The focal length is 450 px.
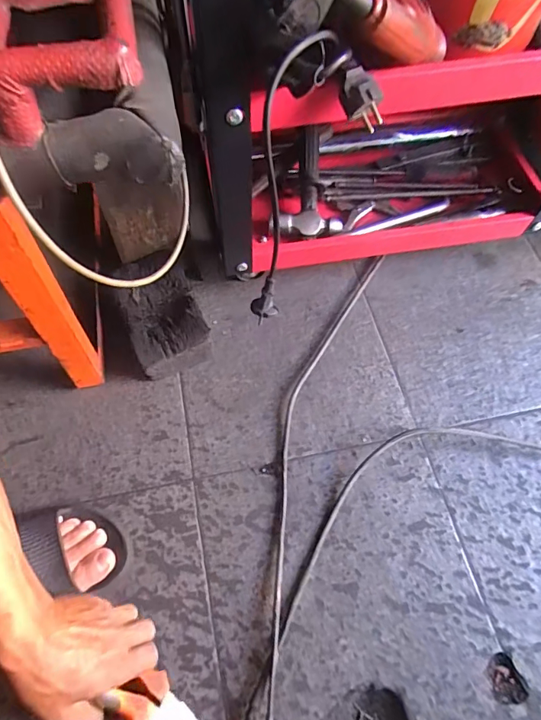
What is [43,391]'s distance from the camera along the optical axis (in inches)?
24.28

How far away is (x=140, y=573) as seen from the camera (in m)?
0.52

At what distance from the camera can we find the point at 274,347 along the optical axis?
662mm

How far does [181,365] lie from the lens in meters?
0.60

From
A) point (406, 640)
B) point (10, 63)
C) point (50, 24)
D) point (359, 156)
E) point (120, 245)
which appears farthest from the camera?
point (359, 156)

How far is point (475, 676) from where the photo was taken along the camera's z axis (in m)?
0.50

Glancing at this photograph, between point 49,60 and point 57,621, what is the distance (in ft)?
1.43

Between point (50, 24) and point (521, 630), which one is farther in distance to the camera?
point (521, 630)

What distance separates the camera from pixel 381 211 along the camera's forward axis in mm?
702

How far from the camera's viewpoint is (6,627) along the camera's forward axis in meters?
0.35

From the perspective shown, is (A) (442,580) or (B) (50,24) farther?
(A) (442,580)

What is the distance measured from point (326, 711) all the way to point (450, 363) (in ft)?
1.46

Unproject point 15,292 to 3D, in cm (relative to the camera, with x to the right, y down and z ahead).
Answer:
(-24.2, -6.4, 41.4)

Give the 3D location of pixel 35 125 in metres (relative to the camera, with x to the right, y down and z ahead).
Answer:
(-0.161, -0.161, 0.294)

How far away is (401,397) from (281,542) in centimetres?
25.3

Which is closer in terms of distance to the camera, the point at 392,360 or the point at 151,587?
the point at 151,587

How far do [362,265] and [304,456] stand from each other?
32.2 centimetres

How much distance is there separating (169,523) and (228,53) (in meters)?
0.50

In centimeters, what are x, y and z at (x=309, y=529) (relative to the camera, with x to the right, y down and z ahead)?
(4.6, 20.3, 55.2)

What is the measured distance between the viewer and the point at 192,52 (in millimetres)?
404

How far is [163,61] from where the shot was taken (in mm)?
352

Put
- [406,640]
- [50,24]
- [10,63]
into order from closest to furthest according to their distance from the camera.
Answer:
[10,63], [50,24], [406,640]

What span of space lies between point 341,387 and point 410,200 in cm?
31.8
